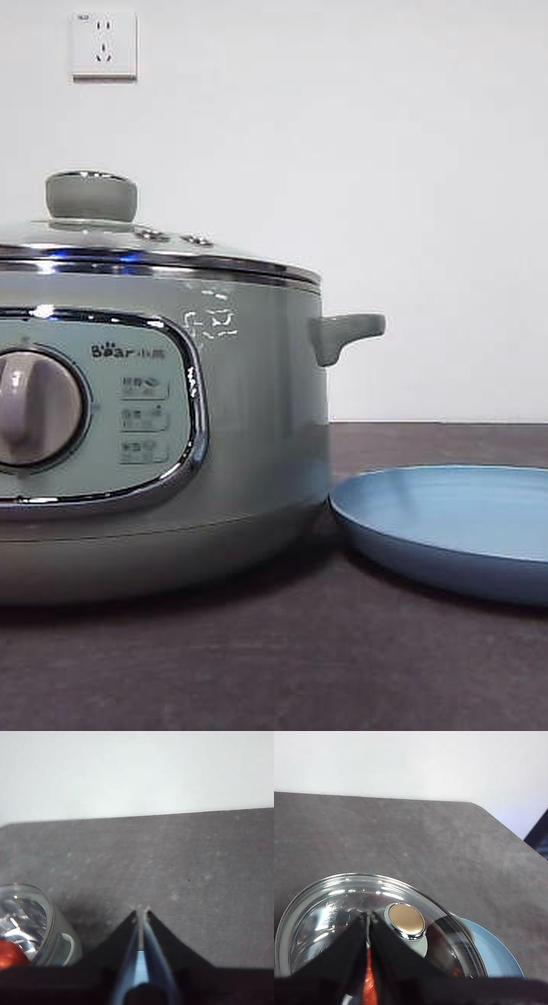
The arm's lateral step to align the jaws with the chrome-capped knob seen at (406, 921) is 0.037 metres right.
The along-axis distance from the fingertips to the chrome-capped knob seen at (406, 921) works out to 0.131 metres.
